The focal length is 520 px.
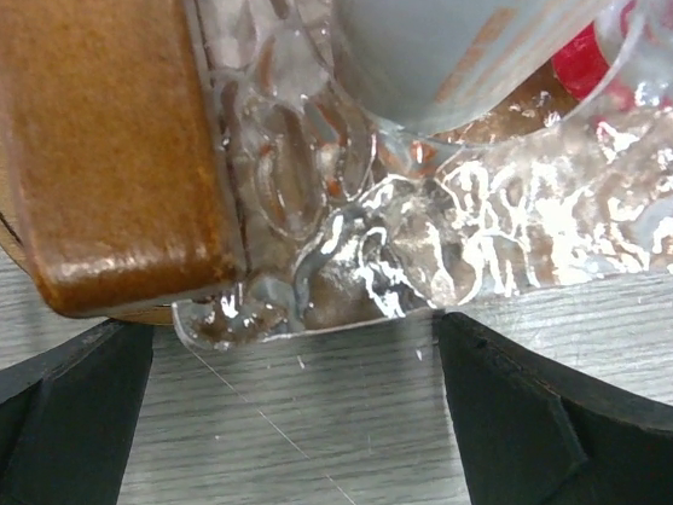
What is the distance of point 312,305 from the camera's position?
11.0 centimetres

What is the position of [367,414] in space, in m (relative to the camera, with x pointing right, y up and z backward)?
(0.009, -0.048, -0.154)

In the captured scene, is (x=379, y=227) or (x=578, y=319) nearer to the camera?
(x=379, y=227)

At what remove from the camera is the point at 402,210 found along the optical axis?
0.112 m

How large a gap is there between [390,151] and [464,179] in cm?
1.7

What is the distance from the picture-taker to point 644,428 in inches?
2.59

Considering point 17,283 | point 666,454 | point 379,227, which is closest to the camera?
point 666,454

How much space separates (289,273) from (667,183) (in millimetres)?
83

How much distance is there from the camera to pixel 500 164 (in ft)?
0.372

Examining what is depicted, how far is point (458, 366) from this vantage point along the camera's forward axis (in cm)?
13.1

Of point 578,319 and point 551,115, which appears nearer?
point 551,115

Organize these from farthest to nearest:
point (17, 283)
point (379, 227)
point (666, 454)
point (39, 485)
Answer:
1. point (17, 283)
2. point (379, 227)
3. point (39, 485)
4. point (666, 454)

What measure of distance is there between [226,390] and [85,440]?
52mm

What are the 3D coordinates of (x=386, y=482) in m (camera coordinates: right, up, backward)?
(0.014, -0.068, -0.154)

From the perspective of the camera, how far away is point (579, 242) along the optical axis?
4.53 inches

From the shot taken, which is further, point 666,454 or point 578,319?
point 578,319

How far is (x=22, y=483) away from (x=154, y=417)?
0.072 meters

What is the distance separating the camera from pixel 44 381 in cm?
8.8

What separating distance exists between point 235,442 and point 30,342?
0.066 m

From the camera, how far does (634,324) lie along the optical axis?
0.159 m

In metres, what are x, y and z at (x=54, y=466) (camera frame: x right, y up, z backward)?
(-0.050, -0.038, -0.088)

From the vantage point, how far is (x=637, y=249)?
0.380 feet
